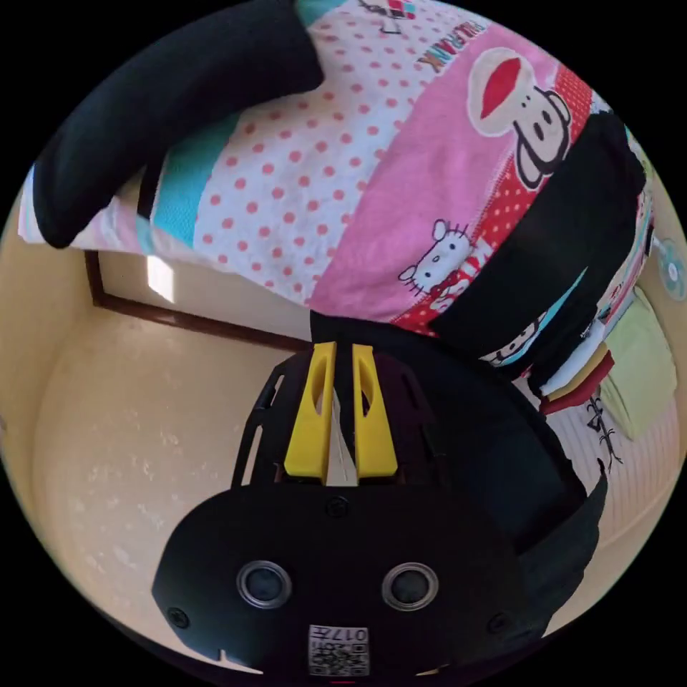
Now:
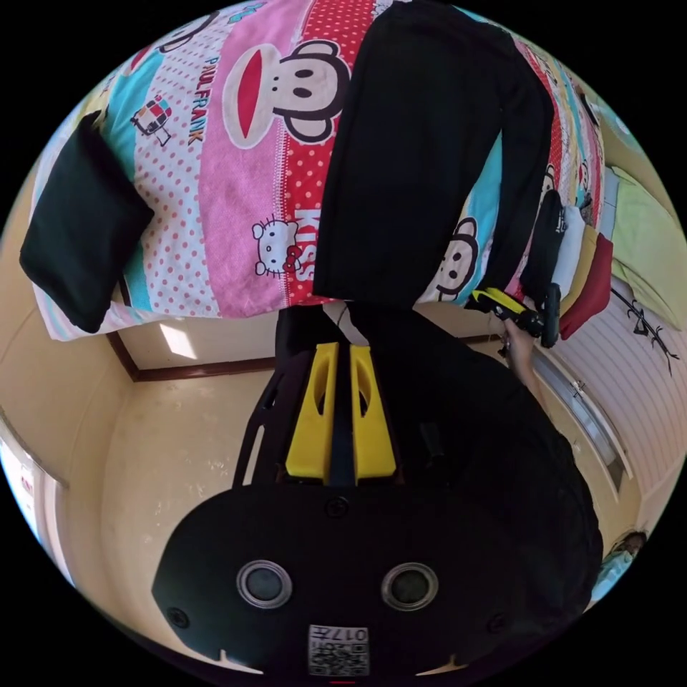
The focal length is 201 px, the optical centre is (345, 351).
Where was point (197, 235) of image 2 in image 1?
[361, 173]
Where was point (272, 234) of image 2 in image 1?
[452, 246]
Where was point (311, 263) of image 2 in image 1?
[453, 297]
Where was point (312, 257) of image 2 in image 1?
[458, 292]
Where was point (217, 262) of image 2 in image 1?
[365, 231]
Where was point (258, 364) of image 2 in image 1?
[239, 332]
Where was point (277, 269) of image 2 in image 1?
[423, 285]
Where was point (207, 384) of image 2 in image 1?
[176, 337]
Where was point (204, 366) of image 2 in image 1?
[178, 313]
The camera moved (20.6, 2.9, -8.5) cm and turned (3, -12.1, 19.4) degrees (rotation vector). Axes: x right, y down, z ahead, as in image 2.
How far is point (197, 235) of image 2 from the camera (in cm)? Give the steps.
Match in image 1: (361, 173)
Lens distortion: too large to triangulate
Estimated depth ≈ 21.3 cm
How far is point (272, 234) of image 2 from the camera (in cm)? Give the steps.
Match in image 1: (452, 246)
Lens distortion: too large to triangulate
Estimated depth ≈ 24.5 cm
